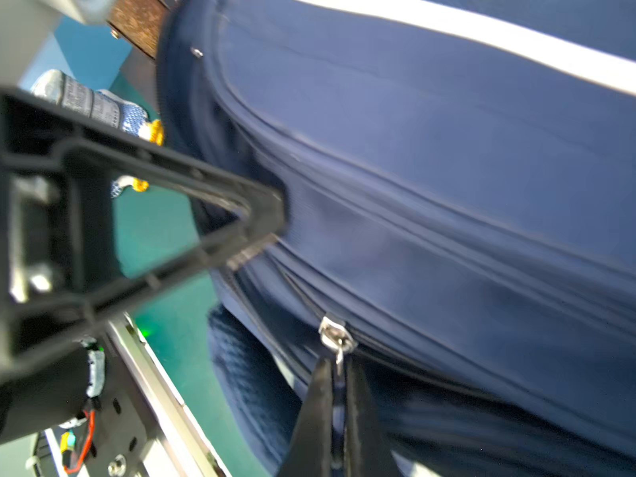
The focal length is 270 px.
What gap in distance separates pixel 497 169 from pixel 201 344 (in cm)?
23.5

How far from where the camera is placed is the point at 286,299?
4.50 inches

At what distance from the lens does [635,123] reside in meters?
0.061

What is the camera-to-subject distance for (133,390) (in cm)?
24.1

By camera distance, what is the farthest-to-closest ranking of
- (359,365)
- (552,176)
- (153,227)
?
(153,227), (359,365), (552,176)

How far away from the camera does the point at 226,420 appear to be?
203mm

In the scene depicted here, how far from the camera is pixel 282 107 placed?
0.084m

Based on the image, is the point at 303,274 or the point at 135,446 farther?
the point at 135,446

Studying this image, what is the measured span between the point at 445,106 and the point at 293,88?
0.046 m

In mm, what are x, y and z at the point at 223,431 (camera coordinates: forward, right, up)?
(202, -69, -133)

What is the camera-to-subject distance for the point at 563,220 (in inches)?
2.37

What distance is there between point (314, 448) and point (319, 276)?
5.3 centimetres

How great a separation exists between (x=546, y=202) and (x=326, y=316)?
3.03 inches

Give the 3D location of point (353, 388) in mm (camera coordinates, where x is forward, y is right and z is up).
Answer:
(78, 11, -41)

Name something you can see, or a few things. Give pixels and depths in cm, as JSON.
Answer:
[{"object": "silver slider", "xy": [333, 330], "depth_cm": 10.5}]

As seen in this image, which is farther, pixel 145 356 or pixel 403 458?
pixel 145 356

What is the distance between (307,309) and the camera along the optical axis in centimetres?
11.1

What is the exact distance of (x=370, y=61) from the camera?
0.081 m
